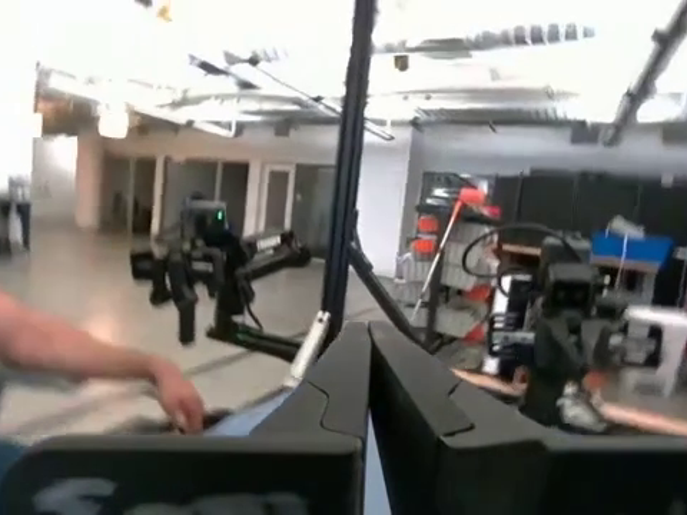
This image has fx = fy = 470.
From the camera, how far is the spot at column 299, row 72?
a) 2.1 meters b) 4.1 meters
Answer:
b
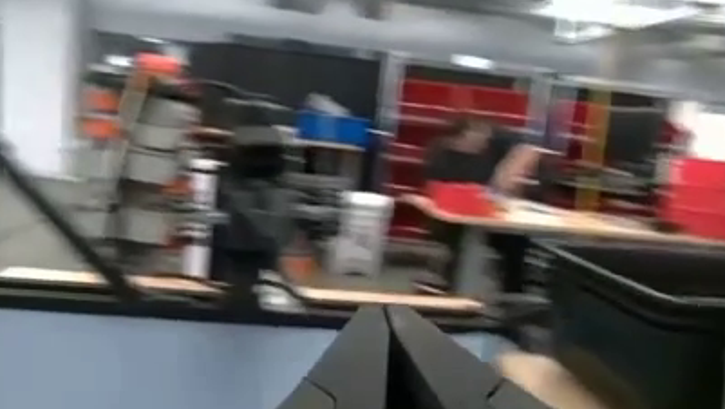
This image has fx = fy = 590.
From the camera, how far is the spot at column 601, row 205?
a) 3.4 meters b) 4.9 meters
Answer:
a
